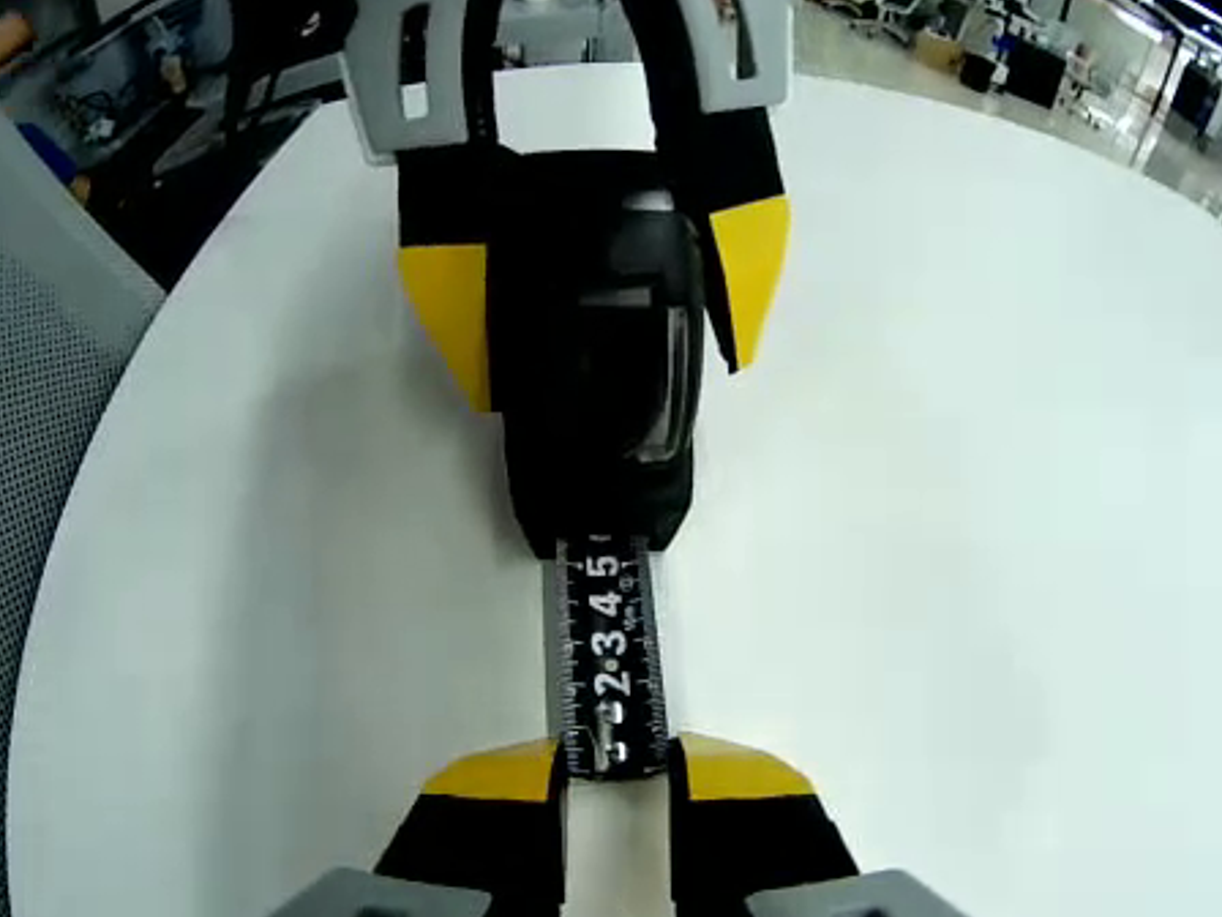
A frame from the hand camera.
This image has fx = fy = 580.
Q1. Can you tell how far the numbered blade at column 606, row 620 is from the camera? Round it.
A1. about 13 centimetres

